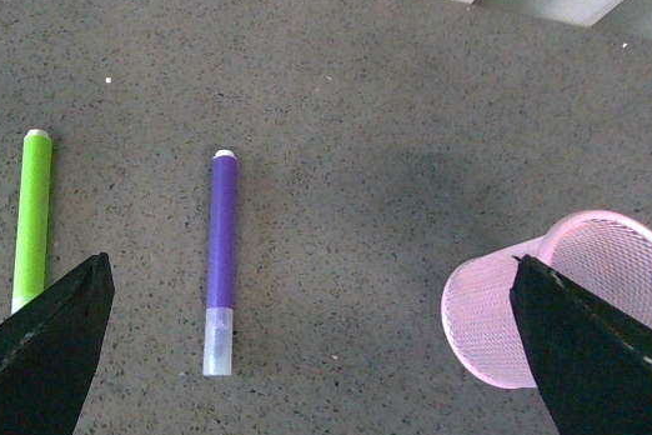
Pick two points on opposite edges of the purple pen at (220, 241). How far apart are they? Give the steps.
True size: about 13.1 cm
Edge pixels: (217, 375), (223, 150)
Apparent size = sqrt((223 - 217)^2 + (375 - 150)^2) = 225 px
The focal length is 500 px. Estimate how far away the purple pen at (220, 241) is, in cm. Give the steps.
Distance from the camera = focal length * true size / apparent size = 500 * 13.1 / 225 = 29.1 cm
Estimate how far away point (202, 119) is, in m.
0.335
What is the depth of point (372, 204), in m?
0.335
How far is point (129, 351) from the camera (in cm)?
26.7
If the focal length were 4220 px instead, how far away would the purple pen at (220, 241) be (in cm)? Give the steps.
Distance from the camera = focal length * true size / apparent size = 4220 * 13.1 / 225 = 245.7 cm
